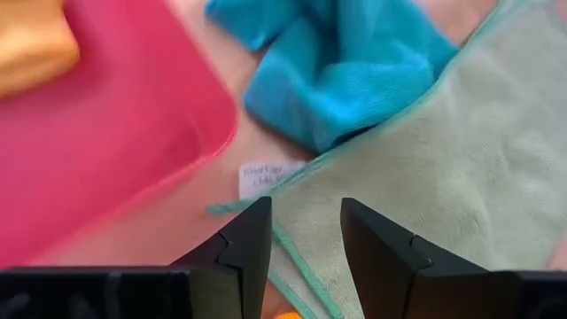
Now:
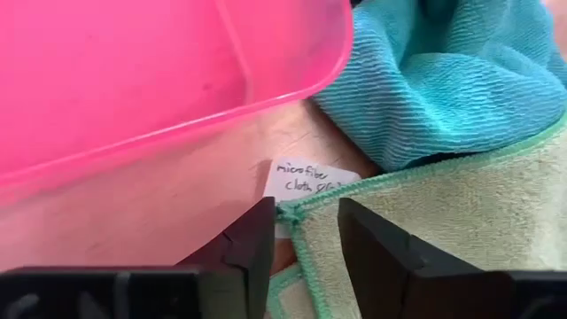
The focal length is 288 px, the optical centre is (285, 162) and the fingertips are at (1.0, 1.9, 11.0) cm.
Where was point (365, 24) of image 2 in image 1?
[274, 62]
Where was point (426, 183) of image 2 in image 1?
[349, 154]
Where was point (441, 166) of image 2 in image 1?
[356, 139]
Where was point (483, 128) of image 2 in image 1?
[372, 107]
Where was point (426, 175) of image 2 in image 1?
[347, 148]
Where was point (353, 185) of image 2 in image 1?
[301, 170]
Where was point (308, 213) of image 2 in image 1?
[276, 200]
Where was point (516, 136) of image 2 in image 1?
[397, 107]
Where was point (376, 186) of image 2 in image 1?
[317, 166]
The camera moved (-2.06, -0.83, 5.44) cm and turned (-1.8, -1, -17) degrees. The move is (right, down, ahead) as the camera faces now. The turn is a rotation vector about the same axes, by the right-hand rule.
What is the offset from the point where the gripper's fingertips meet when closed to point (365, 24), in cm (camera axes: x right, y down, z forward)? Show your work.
Same point in image 1: (274, 62)
Lens distortion: small
Without the rotation = (274, 62) rotated by (1.8, 1, 17) degrees = (310, 54)
Parallax in x = 310 − 365 = -55 px
Pixels from centre = 310 − 285 = 25 px
Depth = (focal length × move right − pixels from centre × move ahead) ÷ parallax = (288 × (-2.06) − 25 × 5.44) ÷ (-55) = (-593.28 − 136) ÷ (-55) = -729.28 ÷ (-55) = 13.3 cm
Right of the camera = (x − centre x) × depth ÷ focal length = (365 − 285) × 13.3 ÷ 288 = 3.7 cm
Down from the camera = (y − centre y) × depth ÷ focal length = (24 − 162) × 13.3 ÷ 288 = -6.4 cm
Offset = (right, down, depth) − fingertips = (3.7, -6.4, 13.3) − (1.0, 1.9, 11.0) = (2.7, -8.3, 2.3) cm
Between the fingers? no
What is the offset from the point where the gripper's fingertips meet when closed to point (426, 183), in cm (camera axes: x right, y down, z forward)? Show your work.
Same point in image 1: (349, 154)
Lens distortion: small
Without the rotation = (349, 154) rotated by (1.8, 1, 17) degrees = (355, 165)
Parallax in x = 355 − 426 = -71 px
Pixels from centre = 355 − 285 = 70 px
Depth = (focal length × move right − pixels from centre × move ahead) ÷ parallax = (288 × (-2.06) − 70 × 5.44) ÷ (-71) = (-593.28 − 380.8) ÷ (-71) = -974.08 ÷ (-71) = 13.7 cm
Right of the camera = (x − centre x) × depth ÷ focal length = (426 − 285) × 13.7 ÷ 288 = 6.7 cm
Down from the camera = (y − centre y) × depth ÷ focal length = (183 − 162) × 13.7 ÷ 288 = 1.0 cm
Offset = (right, down, depth) − fingertips = (6.7, 1.0, 13.7) − (1.0, 1.9, 11.0) = (5.7, -0.9, 2.7) cm
Between the fingers? no
